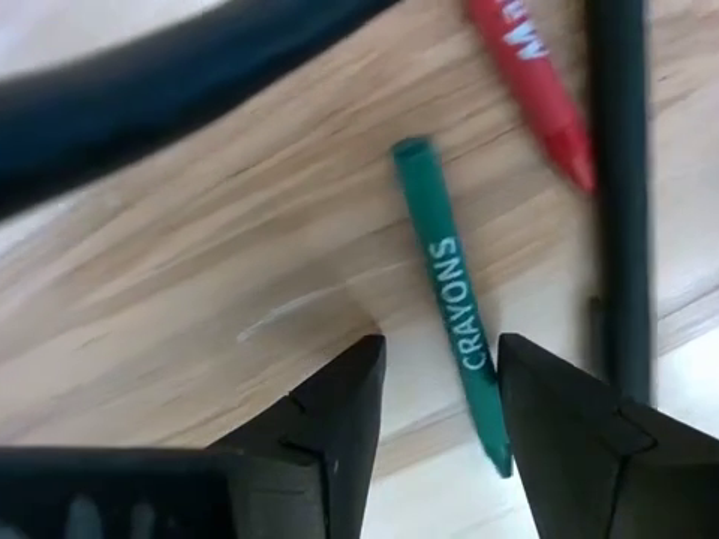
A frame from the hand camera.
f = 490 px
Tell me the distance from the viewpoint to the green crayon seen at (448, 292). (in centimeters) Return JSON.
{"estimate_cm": 9.7}
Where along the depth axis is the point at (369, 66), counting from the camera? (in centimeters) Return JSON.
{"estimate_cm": 8.5}
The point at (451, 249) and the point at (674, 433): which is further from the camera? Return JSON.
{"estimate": "point at (451, 249)"}
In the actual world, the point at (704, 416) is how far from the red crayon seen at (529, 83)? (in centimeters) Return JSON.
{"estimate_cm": 9.7}
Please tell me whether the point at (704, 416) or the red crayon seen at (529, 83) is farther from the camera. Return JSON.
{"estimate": "point at (704, 416)"}
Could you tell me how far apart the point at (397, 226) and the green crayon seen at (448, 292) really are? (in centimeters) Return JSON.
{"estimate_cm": 1.7}
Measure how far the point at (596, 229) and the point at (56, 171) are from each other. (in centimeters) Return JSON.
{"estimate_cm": 10.5}
